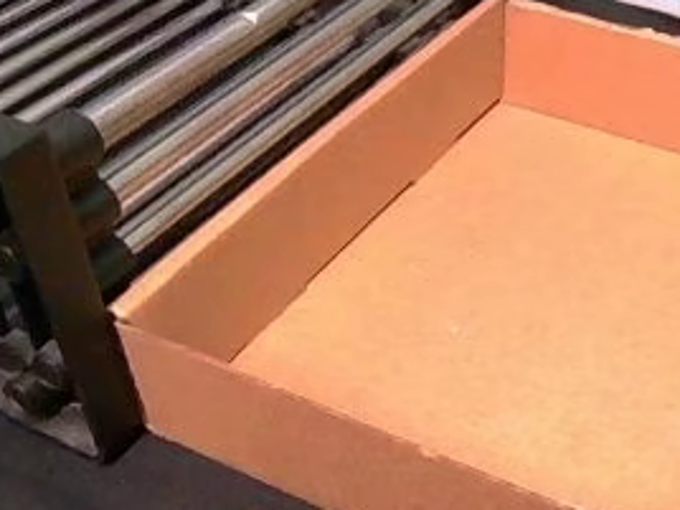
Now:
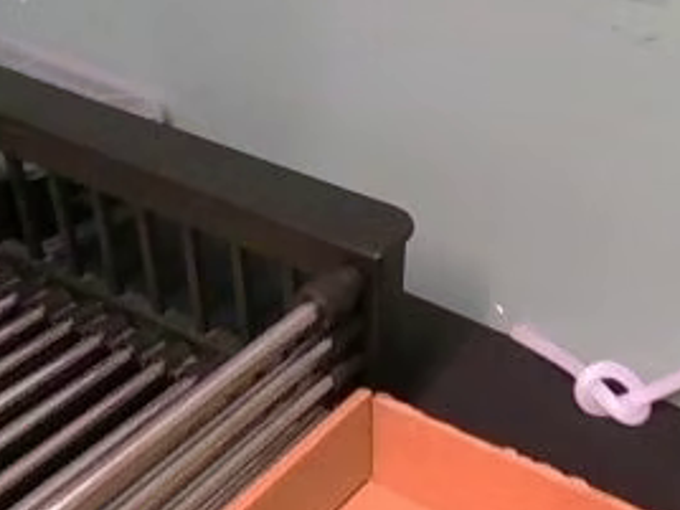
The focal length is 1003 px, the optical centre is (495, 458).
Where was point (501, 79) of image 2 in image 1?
out of view
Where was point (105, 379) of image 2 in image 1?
hidden
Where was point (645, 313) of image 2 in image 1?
out of view
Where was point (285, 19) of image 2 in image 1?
out of view
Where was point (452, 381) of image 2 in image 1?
hidden
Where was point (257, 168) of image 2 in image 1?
out of view
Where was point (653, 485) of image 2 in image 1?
out of view
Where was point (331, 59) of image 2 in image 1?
out of view
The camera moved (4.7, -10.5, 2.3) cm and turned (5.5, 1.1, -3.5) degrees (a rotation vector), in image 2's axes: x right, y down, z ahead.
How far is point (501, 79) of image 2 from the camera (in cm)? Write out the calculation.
Match in image 1: out of view, so can't triangulate
Estimated depth: about 37.3 cm
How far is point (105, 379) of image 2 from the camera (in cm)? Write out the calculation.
Match in image 1: hidden, so can't triangulate
Estimated depth: about 37.8 cm
